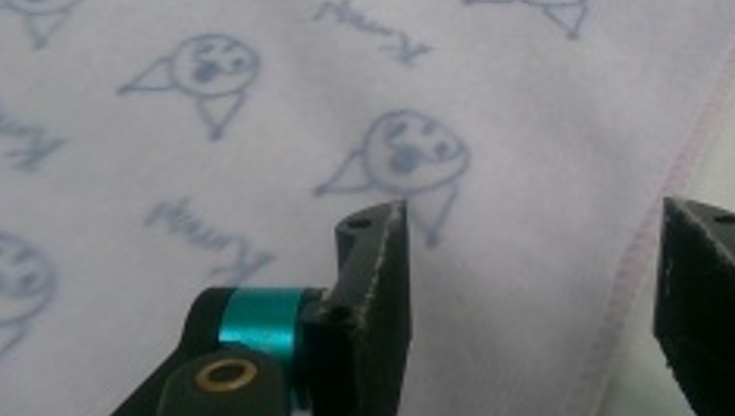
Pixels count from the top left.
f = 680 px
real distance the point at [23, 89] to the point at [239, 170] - 0.05 m
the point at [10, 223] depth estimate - 0.12 m
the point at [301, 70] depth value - 0.14 m
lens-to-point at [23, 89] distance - 0.15 m
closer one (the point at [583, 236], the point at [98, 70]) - The point at [583, 236]
